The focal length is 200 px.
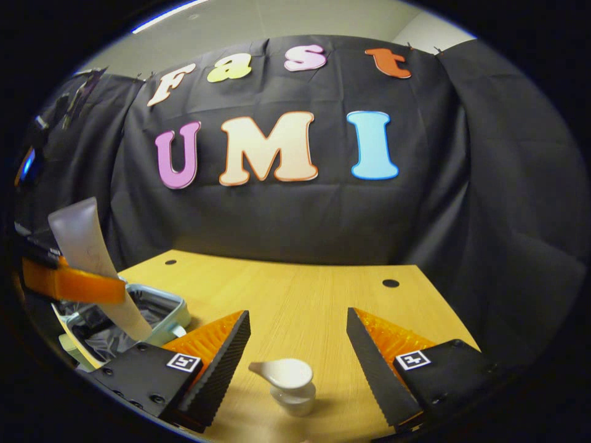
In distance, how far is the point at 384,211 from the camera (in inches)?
28.71

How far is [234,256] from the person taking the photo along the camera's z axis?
0.846 meters

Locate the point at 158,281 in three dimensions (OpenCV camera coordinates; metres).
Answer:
(-0.515, 0.250, 0.575)

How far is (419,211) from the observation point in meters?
0.716

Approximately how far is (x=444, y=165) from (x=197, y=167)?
109.3cm

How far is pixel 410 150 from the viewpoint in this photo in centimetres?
66.2

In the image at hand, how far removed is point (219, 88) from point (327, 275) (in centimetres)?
106.8

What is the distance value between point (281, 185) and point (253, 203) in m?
0.139

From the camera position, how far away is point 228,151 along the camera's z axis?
0.746 meters

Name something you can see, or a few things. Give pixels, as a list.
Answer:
- pump bottle [288,381]

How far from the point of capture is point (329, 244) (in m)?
0.786

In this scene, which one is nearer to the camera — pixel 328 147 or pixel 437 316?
pixel 437 316

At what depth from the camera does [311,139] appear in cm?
70.9

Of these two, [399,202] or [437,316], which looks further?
[399,202]

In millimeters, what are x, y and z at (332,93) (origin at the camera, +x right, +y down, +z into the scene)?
(151, -619, 658)

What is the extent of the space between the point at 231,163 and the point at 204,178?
0.148 metres

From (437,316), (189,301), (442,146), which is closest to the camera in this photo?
(437,316)

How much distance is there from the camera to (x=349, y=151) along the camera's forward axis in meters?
0.702
